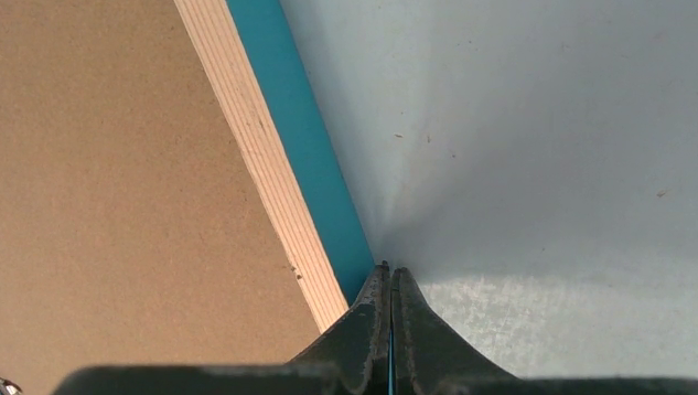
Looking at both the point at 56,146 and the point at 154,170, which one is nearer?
the point at 154,170

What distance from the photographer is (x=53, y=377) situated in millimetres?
333

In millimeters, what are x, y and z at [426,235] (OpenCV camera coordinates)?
(23, 11, 140)

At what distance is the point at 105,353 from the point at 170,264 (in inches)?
4.46

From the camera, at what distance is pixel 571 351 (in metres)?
0.133

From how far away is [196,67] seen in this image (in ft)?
0.483

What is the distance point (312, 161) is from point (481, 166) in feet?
0.155

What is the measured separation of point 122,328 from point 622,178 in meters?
0.237

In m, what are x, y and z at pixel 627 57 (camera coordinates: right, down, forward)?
(0.059, -0.030, 0.096)

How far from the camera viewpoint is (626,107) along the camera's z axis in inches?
3.94

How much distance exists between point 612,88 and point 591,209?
0.030 metres

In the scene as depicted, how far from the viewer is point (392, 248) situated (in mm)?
148

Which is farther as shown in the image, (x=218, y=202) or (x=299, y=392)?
(x=218, y=202)

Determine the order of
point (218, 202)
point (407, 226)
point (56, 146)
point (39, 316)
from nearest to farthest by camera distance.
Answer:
point (407, 226)
point (218, 202)
point (56, 146)
point (39, 316)

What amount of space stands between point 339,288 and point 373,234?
0.020 m

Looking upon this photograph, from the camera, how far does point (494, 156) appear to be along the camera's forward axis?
0.392 feet

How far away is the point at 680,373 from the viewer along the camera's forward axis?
0.120 meters

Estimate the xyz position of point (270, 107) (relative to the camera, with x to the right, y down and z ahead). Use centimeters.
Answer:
(-2.0, -2.3, 12.9)

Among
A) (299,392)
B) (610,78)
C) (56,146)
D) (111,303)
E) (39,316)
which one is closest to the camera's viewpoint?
(299,392)

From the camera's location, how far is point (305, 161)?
5.36 inches

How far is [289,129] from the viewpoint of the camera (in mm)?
133

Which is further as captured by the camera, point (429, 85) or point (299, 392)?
point (429, 85)

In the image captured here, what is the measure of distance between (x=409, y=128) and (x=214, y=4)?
0.189ft
